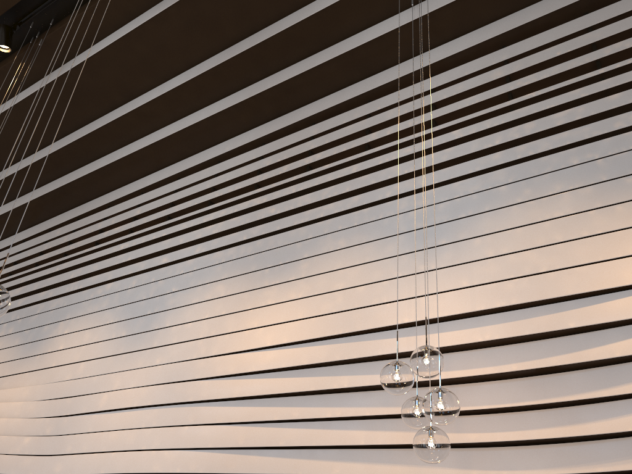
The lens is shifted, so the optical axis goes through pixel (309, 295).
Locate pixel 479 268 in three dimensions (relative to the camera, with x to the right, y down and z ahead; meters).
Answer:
(1.08, -0.17, 3.44)

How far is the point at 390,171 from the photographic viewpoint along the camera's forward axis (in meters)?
4.24

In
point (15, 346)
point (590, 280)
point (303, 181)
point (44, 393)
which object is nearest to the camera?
point (590, 280)

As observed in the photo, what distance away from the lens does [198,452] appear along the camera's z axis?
410 centimetres

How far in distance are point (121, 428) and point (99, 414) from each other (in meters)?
0.37

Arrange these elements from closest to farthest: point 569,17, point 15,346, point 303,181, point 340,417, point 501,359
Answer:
point 501,359
point 340,417
point 569,17
point 303,181
point 15,346

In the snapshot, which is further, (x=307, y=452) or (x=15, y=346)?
(x=15, y=346)

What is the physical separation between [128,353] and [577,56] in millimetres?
4385

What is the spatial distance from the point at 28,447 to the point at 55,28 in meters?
4.07

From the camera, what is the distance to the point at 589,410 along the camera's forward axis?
3.01 meters

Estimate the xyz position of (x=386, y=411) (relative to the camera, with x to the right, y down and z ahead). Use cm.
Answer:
(50, 76, 356)

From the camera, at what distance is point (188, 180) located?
5.94 m

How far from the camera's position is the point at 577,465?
301 centimetres

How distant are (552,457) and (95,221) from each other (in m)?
5.70

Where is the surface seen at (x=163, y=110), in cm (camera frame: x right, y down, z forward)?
(-154, -195, 571)

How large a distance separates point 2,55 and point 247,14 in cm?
295

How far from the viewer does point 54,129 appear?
637 cm

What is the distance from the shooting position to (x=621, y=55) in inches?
147

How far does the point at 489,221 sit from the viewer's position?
3.56 metres

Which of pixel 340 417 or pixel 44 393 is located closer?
pixel 340 417

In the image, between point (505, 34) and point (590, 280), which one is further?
point (505, 34)

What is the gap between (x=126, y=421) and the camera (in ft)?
15.0

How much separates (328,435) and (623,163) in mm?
2506
